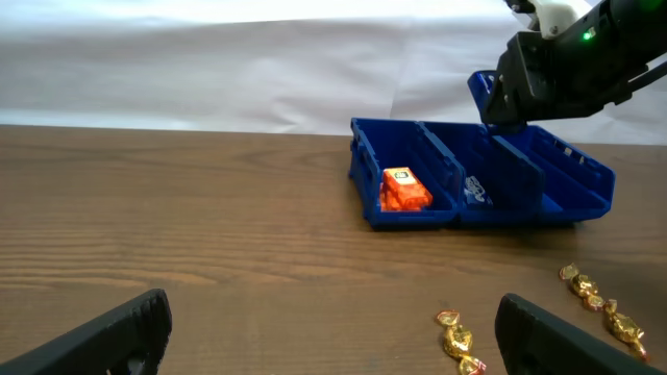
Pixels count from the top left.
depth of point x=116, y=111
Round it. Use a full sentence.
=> The distance from the camera to point x=116, y=111 comes out to 56 centimeters.
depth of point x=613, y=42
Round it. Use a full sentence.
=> The distance from the camera to point x=613, y=42 comes out to 24 centimeters.
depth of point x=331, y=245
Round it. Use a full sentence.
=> The distance from the camera to point x=331, y=245 comes out to 37 centimeters.
